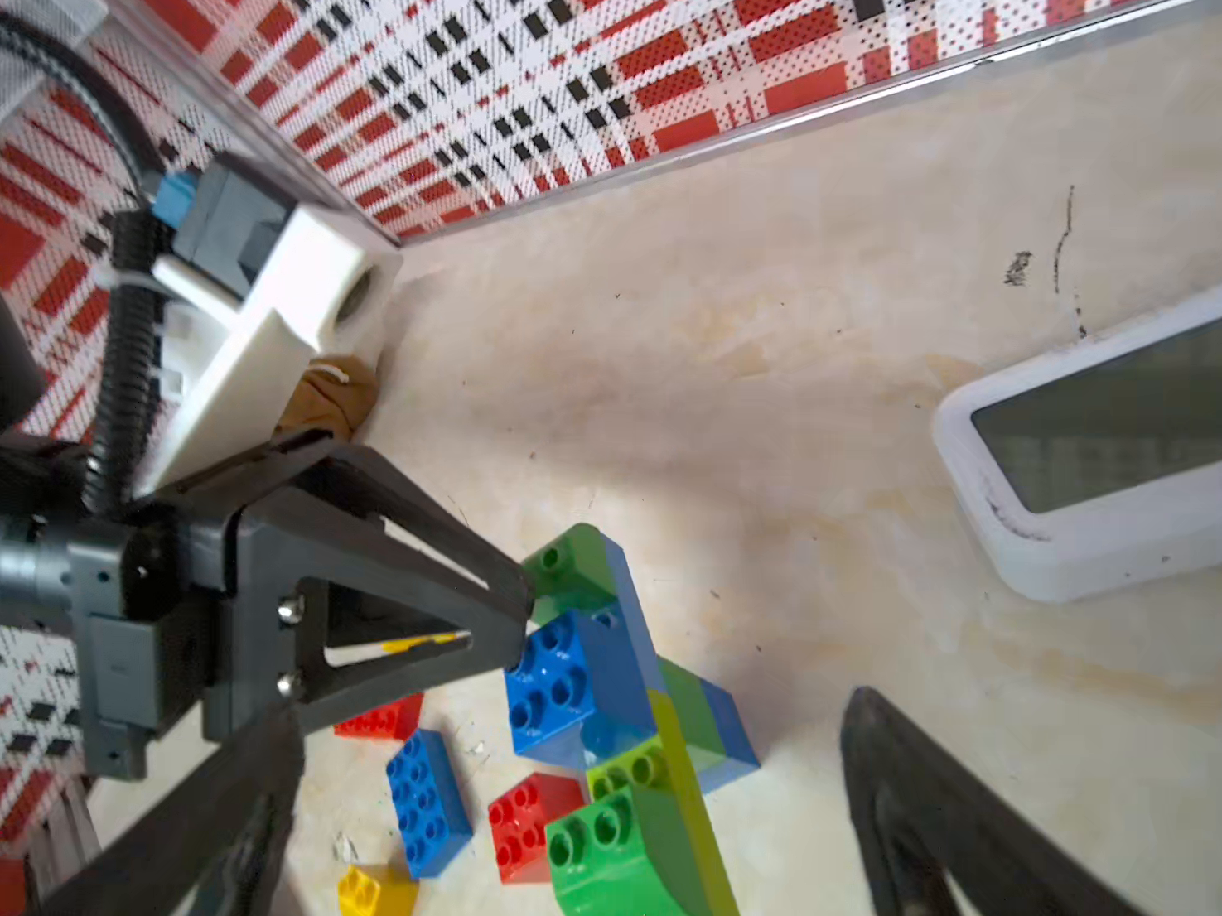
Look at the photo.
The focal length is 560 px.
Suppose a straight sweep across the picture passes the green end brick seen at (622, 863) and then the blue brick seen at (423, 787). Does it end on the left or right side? Left.
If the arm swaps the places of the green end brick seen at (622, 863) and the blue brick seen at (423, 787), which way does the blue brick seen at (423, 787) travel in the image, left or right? Right.
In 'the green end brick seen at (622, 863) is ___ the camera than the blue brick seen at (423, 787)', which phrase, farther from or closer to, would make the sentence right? Closer to.
